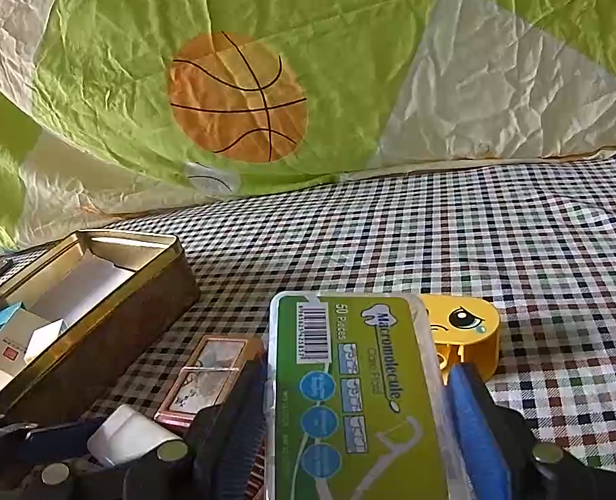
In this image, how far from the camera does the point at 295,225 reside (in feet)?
1.341

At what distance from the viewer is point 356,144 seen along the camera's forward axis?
43.3cm

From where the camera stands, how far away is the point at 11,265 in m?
0.555

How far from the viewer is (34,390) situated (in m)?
0.202

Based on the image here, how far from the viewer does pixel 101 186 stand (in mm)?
527

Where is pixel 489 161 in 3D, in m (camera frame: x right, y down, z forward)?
(0.199, -0.100, 0.421)

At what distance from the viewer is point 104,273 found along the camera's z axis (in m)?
0.395

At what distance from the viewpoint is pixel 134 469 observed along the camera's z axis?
69 millimetres

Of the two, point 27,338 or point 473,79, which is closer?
point 27,338

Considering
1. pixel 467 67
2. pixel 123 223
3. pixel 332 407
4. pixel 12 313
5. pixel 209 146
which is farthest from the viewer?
pixel 123 223

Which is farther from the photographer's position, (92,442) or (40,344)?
(40,344)

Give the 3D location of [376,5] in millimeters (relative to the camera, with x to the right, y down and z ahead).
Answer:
(61, -243, 356)

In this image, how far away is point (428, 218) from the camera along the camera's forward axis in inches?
14.10

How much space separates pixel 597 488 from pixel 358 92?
40.6 cm

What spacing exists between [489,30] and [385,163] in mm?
185

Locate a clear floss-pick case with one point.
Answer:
(360, 407)

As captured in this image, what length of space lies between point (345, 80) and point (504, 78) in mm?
165

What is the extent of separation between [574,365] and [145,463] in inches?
7.96
